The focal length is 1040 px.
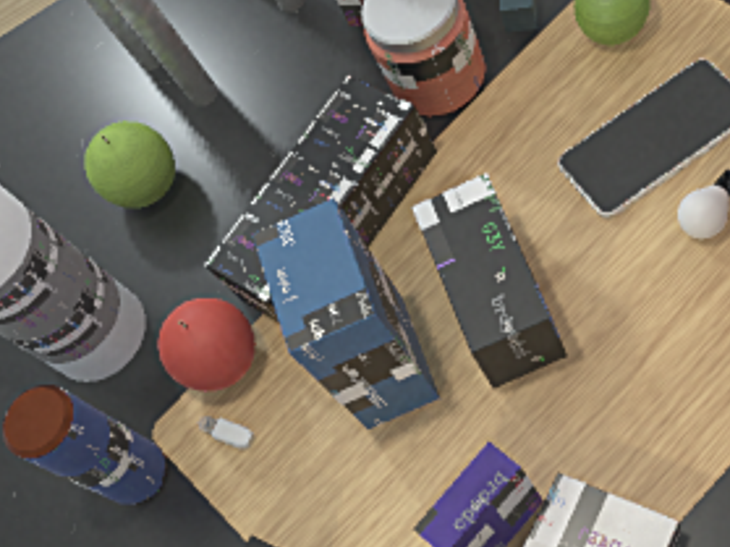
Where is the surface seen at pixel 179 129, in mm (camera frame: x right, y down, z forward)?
(-166, -128, 985)

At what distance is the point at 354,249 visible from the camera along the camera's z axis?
26.92 inches

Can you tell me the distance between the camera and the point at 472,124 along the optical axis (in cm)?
88.1

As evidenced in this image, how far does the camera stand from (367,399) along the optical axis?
740mm

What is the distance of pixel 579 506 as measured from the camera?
2.218 feet

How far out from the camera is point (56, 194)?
0.997 m

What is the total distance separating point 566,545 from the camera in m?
0.667

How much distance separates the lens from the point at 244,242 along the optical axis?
81.8 cm

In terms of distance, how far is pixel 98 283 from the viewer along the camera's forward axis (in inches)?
33.07

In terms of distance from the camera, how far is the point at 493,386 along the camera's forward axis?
0.760 m
